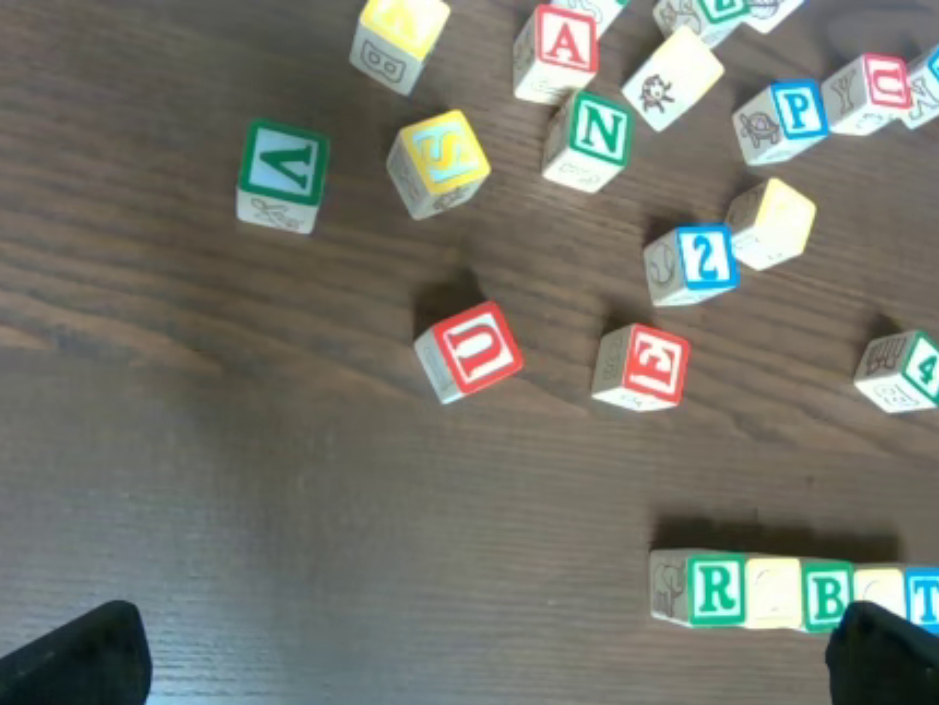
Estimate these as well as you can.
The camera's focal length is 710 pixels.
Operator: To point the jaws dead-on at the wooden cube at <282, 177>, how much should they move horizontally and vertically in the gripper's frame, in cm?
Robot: left by 7.5, up by 2.8
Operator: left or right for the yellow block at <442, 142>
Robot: left
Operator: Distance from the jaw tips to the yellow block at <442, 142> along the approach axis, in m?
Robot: 0.233
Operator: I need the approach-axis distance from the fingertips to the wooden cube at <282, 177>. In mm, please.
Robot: 203
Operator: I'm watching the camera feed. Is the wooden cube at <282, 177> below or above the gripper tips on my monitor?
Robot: above
